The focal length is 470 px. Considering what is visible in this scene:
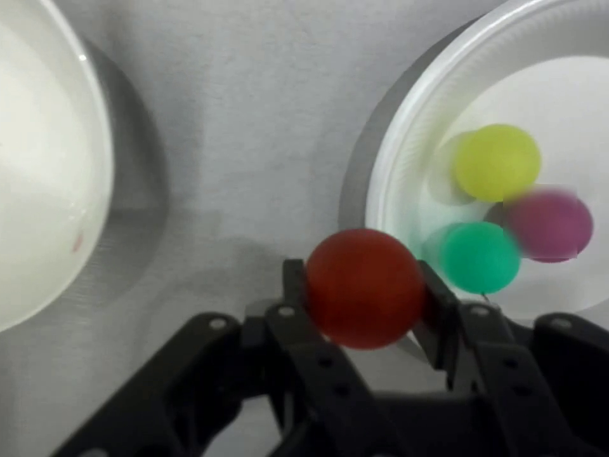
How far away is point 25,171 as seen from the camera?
23.6cm

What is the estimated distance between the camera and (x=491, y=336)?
117 mm

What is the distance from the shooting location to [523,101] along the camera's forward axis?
0.26 meters

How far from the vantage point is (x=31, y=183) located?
238 millimetres

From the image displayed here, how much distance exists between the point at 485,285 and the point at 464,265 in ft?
0.05

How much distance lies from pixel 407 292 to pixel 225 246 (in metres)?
0.15

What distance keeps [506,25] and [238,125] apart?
13.9 cm

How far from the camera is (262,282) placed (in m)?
0.29

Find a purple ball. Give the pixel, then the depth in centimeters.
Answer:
(551, 225), 25.1 centimeters

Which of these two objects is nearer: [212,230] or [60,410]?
[212,230]

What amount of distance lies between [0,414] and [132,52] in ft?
0.84

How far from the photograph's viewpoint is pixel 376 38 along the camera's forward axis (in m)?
0.25

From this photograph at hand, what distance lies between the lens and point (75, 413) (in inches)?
12.00

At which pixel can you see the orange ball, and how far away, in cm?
(365,298), 14.4 cm

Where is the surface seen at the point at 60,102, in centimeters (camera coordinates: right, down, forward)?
(-12.3, -6.3, 22.5)

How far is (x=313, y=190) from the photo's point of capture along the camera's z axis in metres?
0.27

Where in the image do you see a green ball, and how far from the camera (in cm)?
[481, 258], 25.2 cm

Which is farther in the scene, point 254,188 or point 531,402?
point 254,188

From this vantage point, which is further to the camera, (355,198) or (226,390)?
(355,198)

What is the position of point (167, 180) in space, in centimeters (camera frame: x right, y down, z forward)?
(-7.8, -2.7, 25.9)
